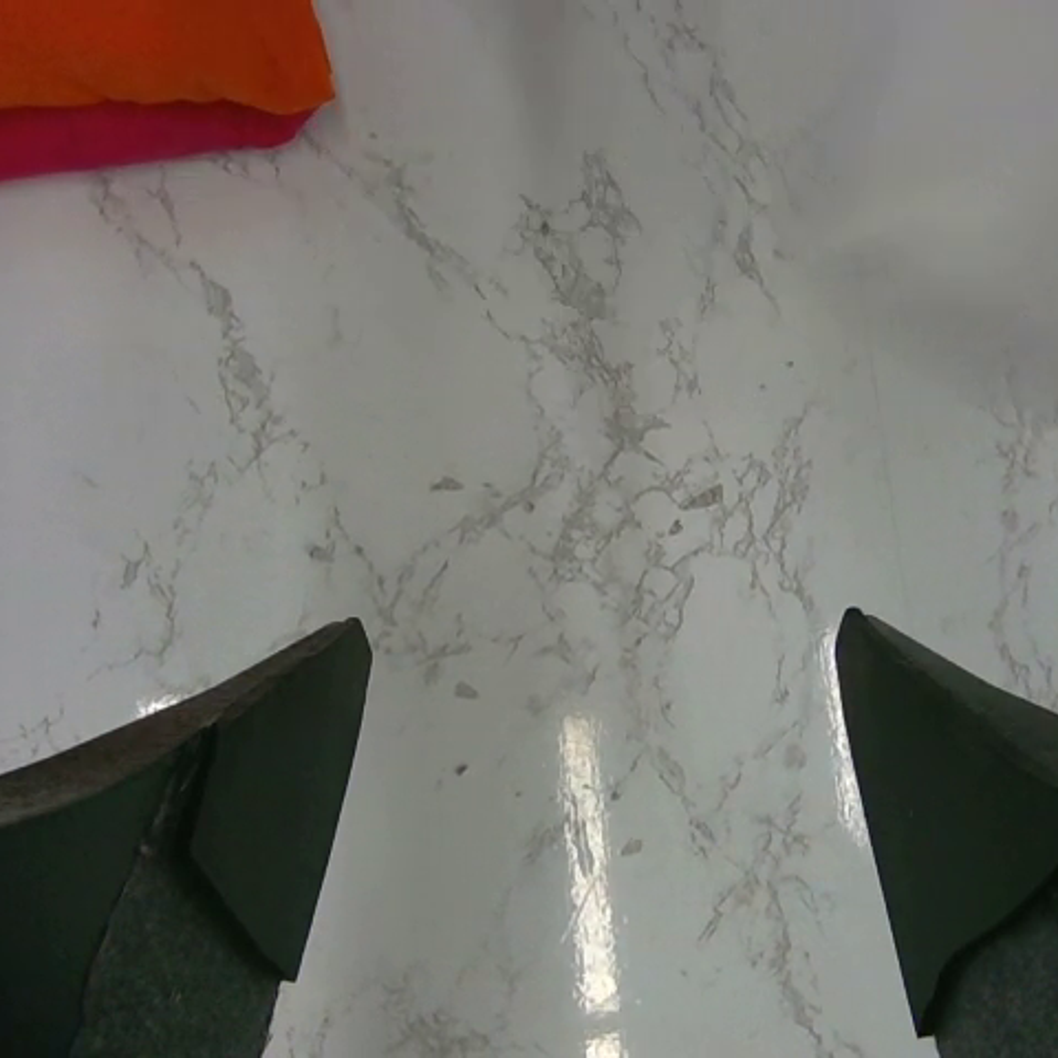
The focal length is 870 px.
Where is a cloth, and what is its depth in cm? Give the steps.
Position in the image: (1, 144)
Opposite edges: (94, 107), (100, 166)
Size in the image = √((100 − 94)² + (166 − 107)²) = 59 px
True size ≈ 2.3 cm
Distance from the camera = focal length × true size / size in the image = 870 × 2.3 / 59 = 33.9 cm
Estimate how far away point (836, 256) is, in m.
0.481
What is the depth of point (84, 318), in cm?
34.9
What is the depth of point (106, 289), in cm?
35.4
